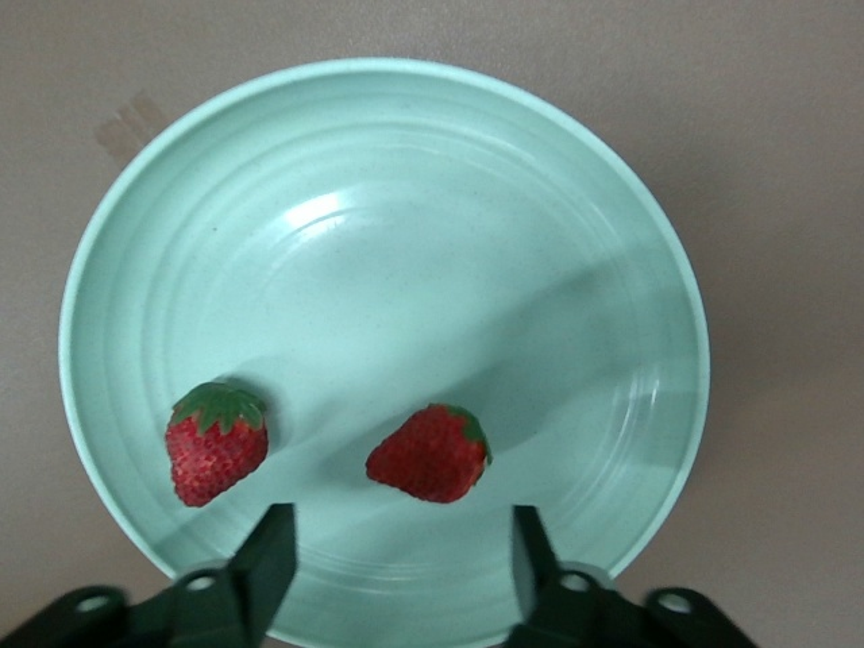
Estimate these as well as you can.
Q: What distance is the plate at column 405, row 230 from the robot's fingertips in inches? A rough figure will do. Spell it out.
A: four inches
